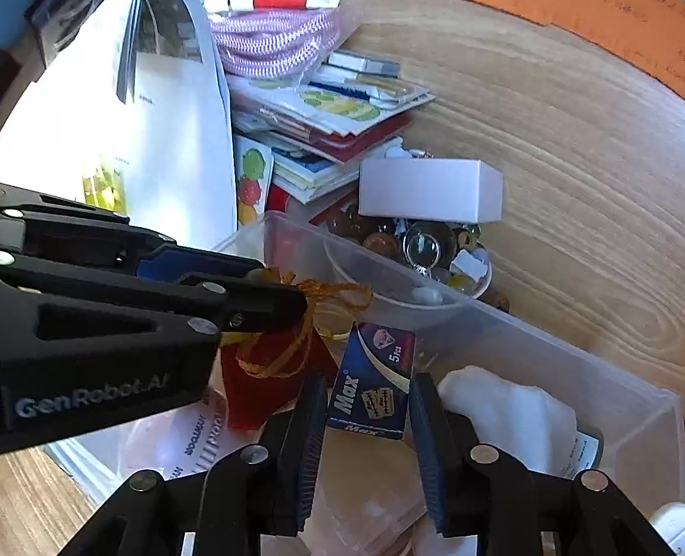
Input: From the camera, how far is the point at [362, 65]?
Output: The image puts the point at [362, 65] at a depth of 20 centimetres.
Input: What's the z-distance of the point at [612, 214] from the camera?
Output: The camera sees the point at [612, 214] at a depth of 19 centimetres.
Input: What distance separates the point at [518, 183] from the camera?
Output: Relative to the camera, the point at [518, 183] sits at a depth of 22 centimetres.
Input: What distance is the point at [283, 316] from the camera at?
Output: The camera's distance to the point at [283, 316] comes out to 13 centimetres.
